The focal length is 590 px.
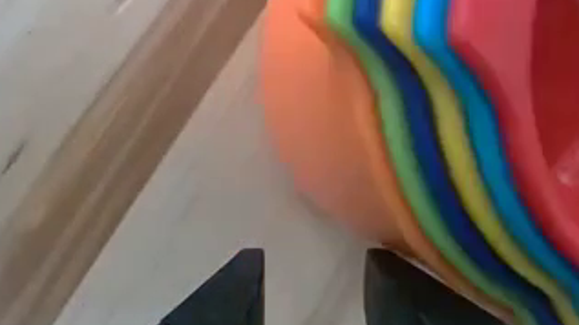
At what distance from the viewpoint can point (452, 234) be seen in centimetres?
8.8

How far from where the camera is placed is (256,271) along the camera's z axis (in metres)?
0.094

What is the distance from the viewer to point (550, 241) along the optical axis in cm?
8.2

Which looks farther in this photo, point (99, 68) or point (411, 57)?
point (99, 68)

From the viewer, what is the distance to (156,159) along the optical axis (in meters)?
0.120

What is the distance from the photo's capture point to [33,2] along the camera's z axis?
0.108 m

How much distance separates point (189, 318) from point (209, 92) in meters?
0.060

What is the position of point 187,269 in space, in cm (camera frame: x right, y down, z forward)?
(-2.2, 2.3, 12.5)

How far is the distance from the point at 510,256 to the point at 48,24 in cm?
9.0

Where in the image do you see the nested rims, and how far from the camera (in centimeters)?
[457,280], 9.4 centimeters

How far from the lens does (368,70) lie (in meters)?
0.083

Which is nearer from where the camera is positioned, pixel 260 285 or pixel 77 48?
pixel 260 285

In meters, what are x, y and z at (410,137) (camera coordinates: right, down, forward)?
(0.017, -0.003, 0.084)

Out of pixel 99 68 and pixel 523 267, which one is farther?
pixel 99 68

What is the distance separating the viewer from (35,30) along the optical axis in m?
0.109

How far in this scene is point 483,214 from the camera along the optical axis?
84mm

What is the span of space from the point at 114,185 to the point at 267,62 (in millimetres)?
40

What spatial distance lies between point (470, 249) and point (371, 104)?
0.026 meters
